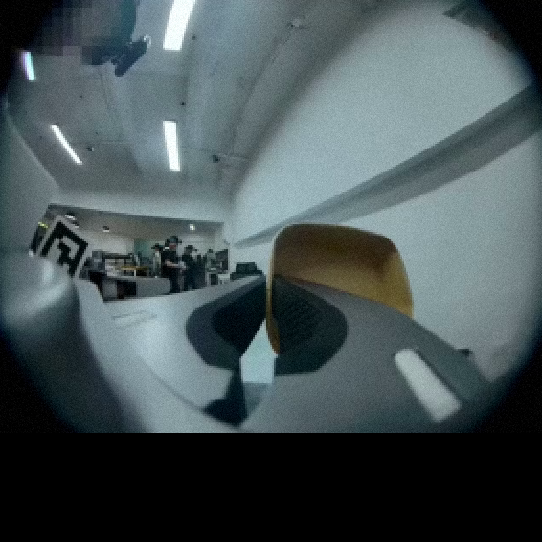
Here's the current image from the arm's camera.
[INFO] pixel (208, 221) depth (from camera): 3.35 m
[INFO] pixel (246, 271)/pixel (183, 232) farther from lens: pixel (183, 232)
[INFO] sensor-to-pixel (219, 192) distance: 3.63 m
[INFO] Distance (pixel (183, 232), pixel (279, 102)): 6.56 m
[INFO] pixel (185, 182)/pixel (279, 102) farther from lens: pixel (185, 182)
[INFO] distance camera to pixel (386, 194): 0.64 m
